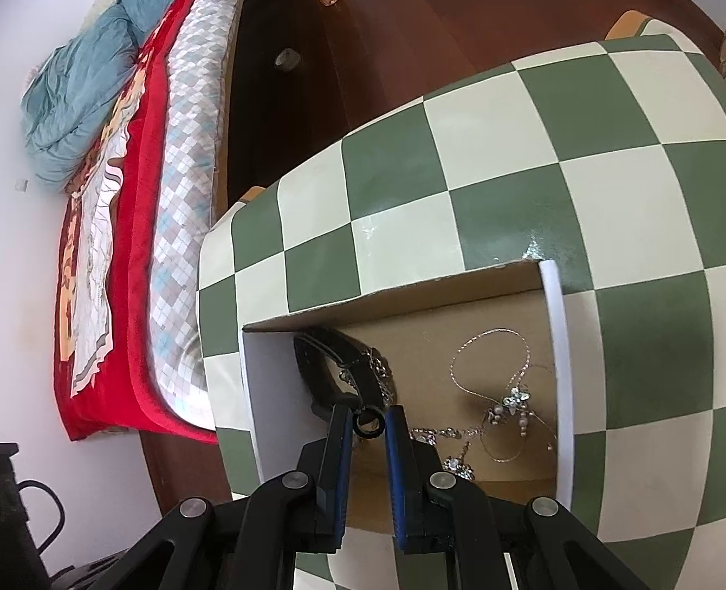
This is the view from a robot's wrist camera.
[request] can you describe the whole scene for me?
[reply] an open box sits on a table with a green and cream checkered cover, and inside it are a black strap and some silvery jewelry. a black two-fingered gripper comes in from the bottom, with a small black ring at its fingertips. behind the table there's a dark reddish-brown floor and a bed with red, patterned and teal bedding.
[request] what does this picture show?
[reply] a black gripper reaching over an open cardboard box with some jewelry in it, on a checkered table in a room with a bed.
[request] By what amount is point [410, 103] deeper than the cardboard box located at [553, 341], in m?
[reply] Just about 0.124 meters.
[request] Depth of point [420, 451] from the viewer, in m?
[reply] Somewhere near 0.091 meters.
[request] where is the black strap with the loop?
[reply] it's in the open cardboard box, next to the left side wall.
